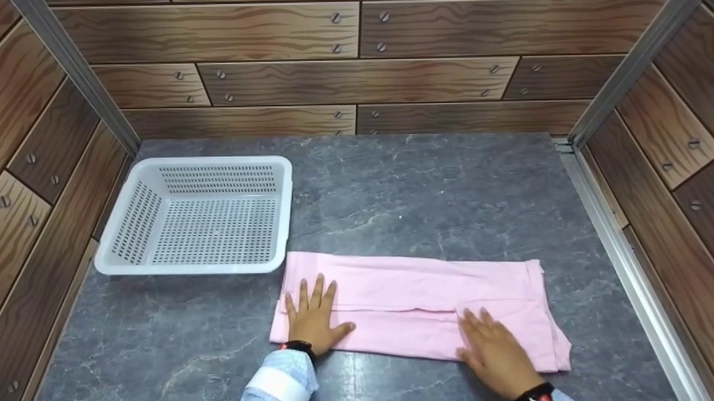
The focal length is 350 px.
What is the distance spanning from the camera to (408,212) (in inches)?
32.10

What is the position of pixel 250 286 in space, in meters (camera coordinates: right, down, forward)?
(-0.218, 0.175, 0.712)

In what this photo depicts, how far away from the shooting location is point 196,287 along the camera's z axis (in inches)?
27.73

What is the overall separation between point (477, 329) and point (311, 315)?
0.295 metres

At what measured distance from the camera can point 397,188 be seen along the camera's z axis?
846 mm

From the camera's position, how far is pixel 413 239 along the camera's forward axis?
777 mm

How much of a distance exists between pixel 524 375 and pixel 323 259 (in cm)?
39.7

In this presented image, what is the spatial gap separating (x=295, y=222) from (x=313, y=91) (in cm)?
31.0

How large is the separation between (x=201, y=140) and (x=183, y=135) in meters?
0.048

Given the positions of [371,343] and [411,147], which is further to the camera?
[411,147]

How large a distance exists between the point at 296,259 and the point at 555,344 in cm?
50.5

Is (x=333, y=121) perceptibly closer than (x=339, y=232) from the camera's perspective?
No

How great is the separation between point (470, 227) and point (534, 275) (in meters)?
0.155

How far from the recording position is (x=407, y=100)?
2.797 feet

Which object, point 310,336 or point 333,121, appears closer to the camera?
point 310,336

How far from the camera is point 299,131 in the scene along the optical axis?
36.73 inches

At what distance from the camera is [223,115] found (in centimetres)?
86.2

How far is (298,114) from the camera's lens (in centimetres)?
87.4

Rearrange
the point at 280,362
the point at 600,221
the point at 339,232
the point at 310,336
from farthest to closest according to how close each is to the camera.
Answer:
1. the point at 600,221
2. the point at 339,232
3. the point at 310,336
4. the point at 280,362

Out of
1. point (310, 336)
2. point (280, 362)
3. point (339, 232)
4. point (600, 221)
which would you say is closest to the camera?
point (280, 362)

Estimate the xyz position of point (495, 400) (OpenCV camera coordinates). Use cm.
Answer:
(23.3, 33.9, 61.9)

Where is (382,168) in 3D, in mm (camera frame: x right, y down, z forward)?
(63, -82, 878)

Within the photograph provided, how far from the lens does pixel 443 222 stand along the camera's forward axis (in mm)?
805
